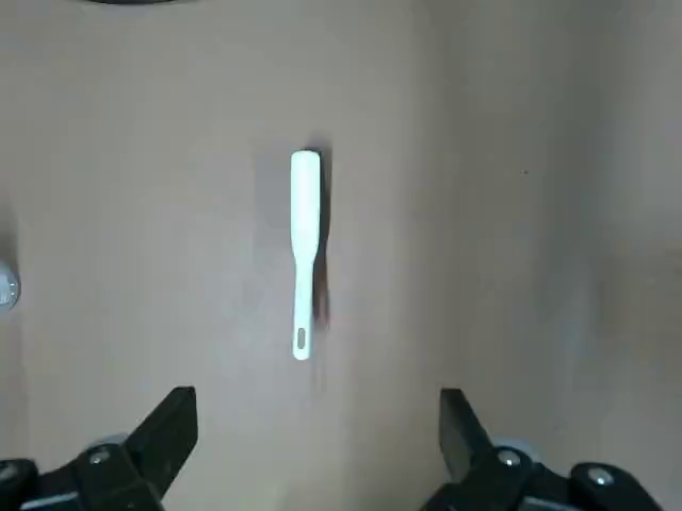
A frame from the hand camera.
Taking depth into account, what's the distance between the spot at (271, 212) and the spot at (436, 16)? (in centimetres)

around 35.5 cm

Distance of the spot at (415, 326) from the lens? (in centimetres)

around 61.9 cm

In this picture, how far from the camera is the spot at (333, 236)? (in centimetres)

around 60.6 cm

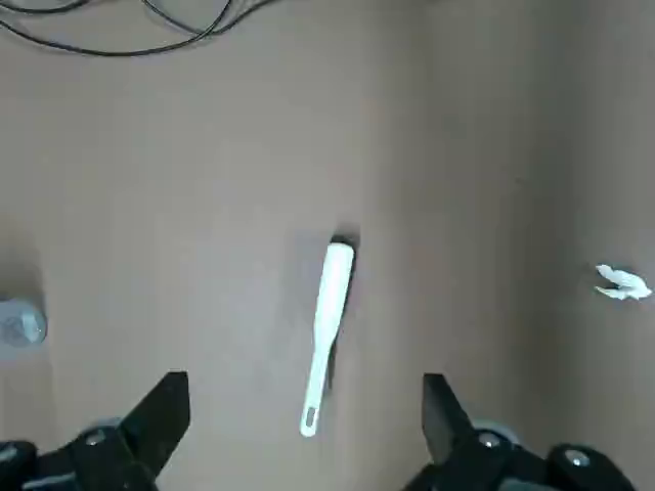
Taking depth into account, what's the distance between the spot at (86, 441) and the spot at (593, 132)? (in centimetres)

around 69.5 cm

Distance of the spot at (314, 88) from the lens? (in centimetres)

around 58.8 cm

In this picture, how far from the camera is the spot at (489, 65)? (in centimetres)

around 57.6 cm

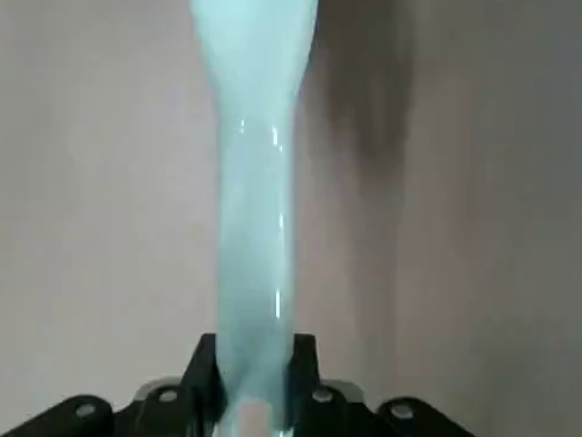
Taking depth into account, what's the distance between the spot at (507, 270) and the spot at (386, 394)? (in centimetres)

around 12.1 cm

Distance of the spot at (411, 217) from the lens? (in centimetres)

around 27.4 cm

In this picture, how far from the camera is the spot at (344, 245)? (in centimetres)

around 28.3 cm

